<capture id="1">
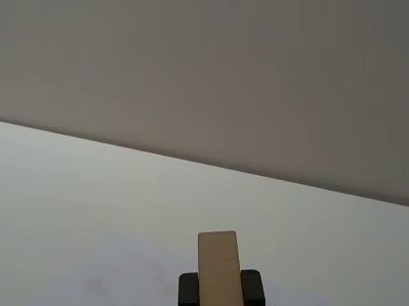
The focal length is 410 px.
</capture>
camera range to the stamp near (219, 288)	162 mm
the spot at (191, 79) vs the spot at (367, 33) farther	The spot at (191, 79)
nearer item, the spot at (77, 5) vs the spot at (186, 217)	The spot at (186, 217)
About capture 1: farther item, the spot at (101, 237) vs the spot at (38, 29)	The spot at (38, 29)
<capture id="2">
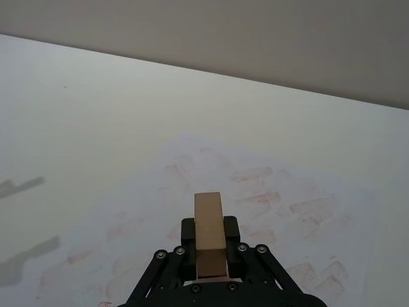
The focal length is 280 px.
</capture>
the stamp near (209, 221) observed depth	168 mm
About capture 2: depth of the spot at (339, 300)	172 mm
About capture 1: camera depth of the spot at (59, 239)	374 mm
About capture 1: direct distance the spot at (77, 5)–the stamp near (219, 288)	425 mm
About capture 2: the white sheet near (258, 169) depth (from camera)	266 mm
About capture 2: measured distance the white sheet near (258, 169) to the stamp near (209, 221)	113 mm
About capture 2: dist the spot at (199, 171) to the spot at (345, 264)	143 mm
